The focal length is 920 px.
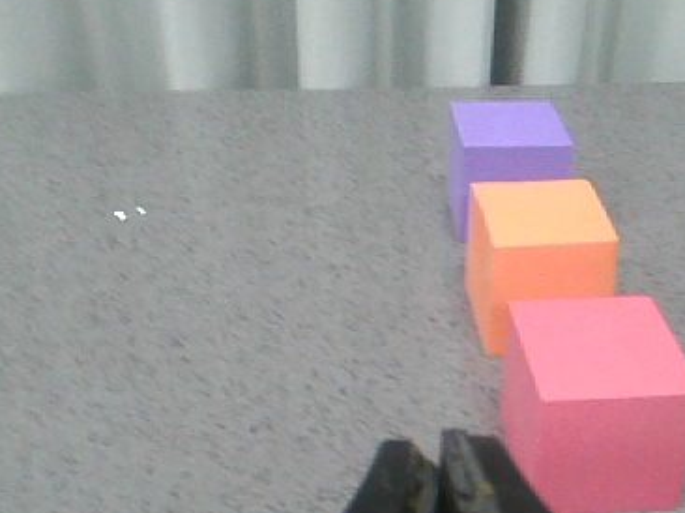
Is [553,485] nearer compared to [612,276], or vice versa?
[553,485]

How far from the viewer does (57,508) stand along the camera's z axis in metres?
0.36

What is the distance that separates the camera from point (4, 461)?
1.255 ft

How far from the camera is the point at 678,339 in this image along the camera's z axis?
43.6cm

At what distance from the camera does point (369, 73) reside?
0.73 meters

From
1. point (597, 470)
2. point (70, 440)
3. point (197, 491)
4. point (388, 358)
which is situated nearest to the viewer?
point (597, 470)

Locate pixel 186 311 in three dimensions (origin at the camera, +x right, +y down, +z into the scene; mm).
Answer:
(-77, 28, 466)

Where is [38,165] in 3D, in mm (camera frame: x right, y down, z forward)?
(-189, -56, 603)

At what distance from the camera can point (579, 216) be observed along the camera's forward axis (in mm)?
417

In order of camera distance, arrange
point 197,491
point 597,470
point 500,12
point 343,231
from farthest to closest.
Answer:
point 500,12
point 343,231
point 197,491
point 597,470

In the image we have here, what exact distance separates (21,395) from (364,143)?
29.5 centimetres

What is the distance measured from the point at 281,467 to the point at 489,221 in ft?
0.47

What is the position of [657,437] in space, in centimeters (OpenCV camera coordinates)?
(11.5, 6.6, 32.5)

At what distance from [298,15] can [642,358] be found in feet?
1.47

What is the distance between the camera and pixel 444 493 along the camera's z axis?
4.37 inches

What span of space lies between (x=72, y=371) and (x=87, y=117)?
28.1 centimetres

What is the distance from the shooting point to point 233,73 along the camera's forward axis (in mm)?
725

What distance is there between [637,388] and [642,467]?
36 millimetres

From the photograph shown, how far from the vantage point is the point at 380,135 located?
0.64m

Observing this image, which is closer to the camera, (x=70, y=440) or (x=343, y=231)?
(x=70, y=440)

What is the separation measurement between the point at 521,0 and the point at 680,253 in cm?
28.7

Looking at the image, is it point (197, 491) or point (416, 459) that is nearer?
point (416, 459)

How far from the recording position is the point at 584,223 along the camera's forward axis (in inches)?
16.21
